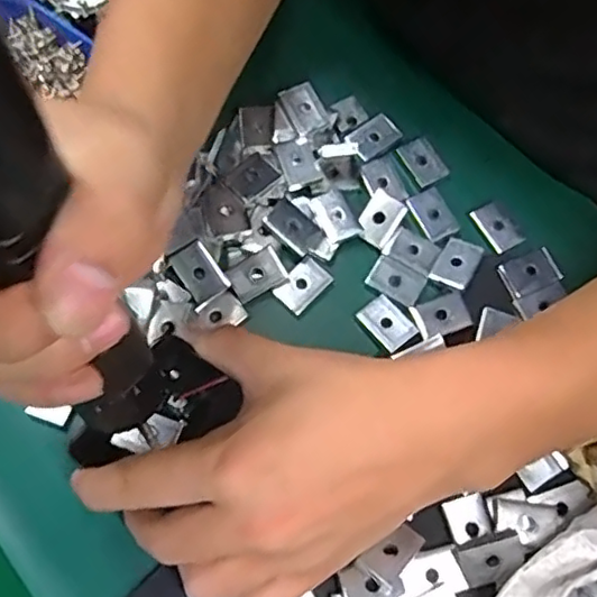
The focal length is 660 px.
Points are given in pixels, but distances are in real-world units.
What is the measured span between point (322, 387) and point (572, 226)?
0.189 meters

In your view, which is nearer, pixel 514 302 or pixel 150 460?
pixel 150 460

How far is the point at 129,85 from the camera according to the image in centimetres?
23.4

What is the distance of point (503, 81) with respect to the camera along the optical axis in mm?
358

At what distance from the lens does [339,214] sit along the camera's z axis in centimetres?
35.5

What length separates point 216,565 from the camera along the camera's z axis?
0.844ft

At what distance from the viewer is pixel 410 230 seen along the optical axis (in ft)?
1.172

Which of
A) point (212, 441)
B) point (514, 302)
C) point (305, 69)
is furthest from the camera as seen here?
point (305, 69)

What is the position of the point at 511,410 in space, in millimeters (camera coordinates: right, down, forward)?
(80, 42, 249)

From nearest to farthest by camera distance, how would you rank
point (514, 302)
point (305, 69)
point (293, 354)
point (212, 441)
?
point (212, 441) → point (293, 354) → point (514, 302) → point (305, 69)

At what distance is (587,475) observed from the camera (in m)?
0.311

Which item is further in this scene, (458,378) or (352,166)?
(352,166)

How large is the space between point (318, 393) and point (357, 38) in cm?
26.4

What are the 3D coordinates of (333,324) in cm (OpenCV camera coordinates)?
(1.8, 1.4, 34.4)

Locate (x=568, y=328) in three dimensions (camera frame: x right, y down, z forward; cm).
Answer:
(11.2, 1.2, 27.6)

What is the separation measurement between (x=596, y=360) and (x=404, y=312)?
0.102m

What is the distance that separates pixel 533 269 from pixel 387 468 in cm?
15.7

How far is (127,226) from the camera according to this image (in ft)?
0.500

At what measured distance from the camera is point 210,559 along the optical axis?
257 mm

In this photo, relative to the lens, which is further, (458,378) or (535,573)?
(535,573)

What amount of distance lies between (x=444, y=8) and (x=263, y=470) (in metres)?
0.255

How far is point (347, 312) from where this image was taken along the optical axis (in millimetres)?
347

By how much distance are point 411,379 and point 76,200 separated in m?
0.150
